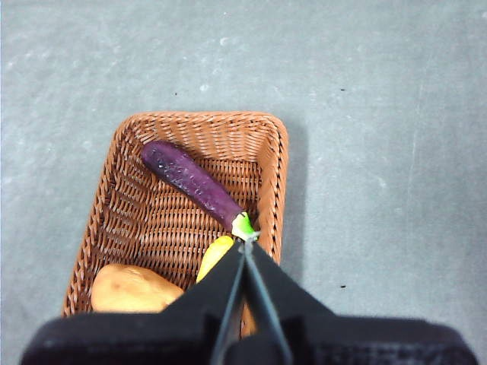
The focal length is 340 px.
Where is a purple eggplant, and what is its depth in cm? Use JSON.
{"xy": [189, 180], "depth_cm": 36.5}
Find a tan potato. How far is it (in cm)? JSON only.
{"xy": [130, 289], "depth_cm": 30.4}
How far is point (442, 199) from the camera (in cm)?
36.5
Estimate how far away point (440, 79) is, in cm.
42.2
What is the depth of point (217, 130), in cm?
38.2
